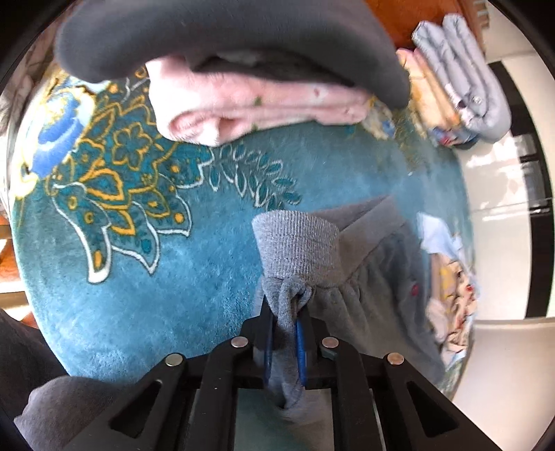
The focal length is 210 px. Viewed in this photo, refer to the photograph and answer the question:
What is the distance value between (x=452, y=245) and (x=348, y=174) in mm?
386

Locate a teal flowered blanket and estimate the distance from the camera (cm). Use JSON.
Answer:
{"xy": [173, 264], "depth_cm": 14.6}

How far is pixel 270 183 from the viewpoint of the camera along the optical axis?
203mm

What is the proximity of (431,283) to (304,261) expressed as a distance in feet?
1.517

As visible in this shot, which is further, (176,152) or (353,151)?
(353,151)

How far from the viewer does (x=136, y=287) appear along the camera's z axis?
0.128 meters

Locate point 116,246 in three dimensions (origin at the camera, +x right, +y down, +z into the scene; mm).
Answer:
(-118, 2, 122)

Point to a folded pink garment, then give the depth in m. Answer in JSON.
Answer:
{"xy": [257, 111], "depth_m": 0.168}

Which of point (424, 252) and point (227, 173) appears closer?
point (227, 173)

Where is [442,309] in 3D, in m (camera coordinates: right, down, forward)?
(0.381, 0.153, 0.375)

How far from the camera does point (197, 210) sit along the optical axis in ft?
0.527

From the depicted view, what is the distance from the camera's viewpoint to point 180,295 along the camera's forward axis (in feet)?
0.480

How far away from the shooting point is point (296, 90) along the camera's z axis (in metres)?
0.170

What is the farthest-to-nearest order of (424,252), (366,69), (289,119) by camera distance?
(424,252) > (289,119) > (366,69)

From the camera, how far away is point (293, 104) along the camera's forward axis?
0.181 meters

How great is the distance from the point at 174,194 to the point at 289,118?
0.151 m

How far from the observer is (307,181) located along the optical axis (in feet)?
0.754

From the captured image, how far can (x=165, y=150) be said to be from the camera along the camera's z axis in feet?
0.482

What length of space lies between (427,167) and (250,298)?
64.8 cm
